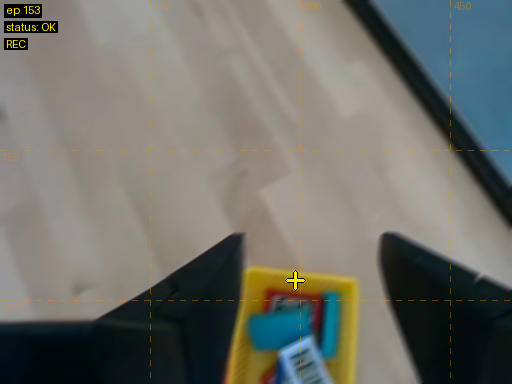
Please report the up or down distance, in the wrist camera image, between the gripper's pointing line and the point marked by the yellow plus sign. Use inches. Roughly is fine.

down 6 inches

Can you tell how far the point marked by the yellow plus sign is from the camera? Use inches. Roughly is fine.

14 inches

